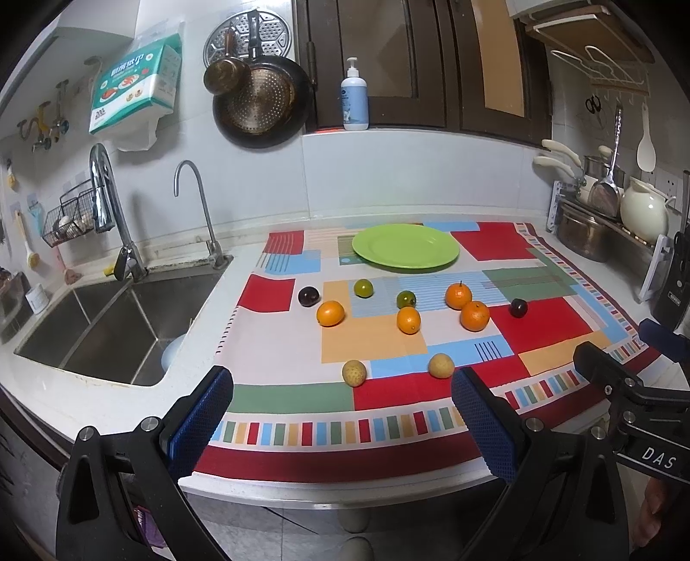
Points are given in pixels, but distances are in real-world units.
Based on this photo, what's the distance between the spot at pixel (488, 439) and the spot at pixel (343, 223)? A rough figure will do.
Around 59 cm.

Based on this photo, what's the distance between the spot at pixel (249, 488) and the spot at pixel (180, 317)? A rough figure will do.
Around 57 cm.

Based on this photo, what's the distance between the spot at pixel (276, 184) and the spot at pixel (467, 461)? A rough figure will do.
Around 62 cm.

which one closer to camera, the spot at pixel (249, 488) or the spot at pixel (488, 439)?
The spot at pixel (488, 439).

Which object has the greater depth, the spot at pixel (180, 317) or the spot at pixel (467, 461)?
The spot at pixel (180, 317).

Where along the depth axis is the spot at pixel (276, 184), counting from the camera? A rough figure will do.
Around 57 cm.

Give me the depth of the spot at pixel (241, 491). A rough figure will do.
Around 17 cm.

